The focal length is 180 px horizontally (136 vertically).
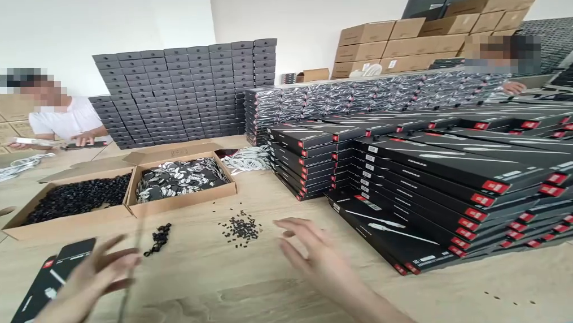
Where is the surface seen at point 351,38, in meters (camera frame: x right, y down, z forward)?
(0.744, -1.994, 2.520)

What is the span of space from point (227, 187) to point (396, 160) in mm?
400

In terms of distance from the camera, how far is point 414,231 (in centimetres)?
47.3

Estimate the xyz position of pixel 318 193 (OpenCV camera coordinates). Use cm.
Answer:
(7.5, 11.3, 55.2)

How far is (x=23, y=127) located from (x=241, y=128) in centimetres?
316.5

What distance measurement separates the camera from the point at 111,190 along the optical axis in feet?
1.543

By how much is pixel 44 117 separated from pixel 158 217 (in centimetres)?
130.1

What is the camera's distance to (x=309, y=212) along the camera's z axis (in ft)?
1.745

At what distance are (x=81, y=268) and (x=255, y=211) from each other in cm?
37.7

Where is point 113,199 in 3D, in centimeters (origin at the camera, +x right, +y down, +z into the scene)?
(-54.6, 17.5, 44.7)

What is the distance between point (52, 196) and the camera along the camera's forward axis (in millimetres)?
384

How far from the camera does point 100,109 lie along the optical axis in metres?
0.589

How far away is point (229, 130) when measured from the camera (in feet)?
3.220

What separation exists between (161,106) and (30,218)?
28.53 inches

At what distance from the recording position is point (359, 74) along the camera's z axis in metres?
2.473

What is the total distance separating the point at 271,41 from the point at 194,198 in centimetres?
89.1

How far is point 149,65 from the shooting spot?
595 mm

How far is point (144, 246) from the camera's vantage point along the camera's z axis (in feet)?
1.117
